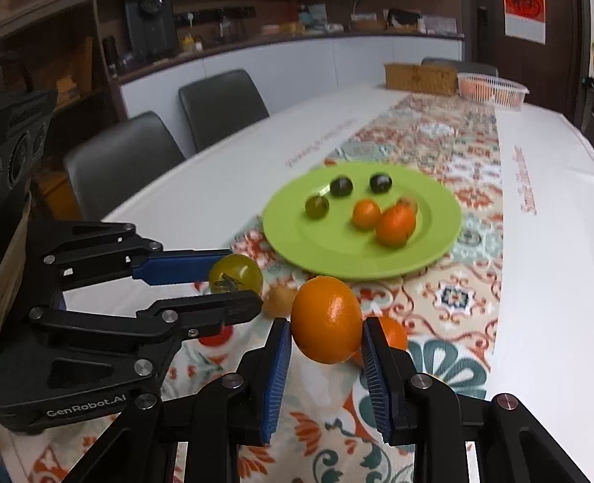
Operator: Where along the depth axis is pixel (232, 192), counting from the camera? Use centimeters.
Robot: about 43.8 cm
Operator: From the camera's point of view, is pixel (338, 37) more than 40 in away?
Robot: yes
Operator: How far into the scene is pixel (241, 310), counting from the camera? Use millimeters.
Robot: about 133 mm
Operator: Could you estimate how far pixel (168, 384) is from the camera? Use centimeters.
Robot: about 20.3 cm
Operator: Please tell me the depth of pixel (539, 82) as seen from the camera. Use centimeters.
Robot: about 139.6 cm
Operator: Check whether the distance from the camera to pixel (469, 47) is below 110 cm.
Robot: no
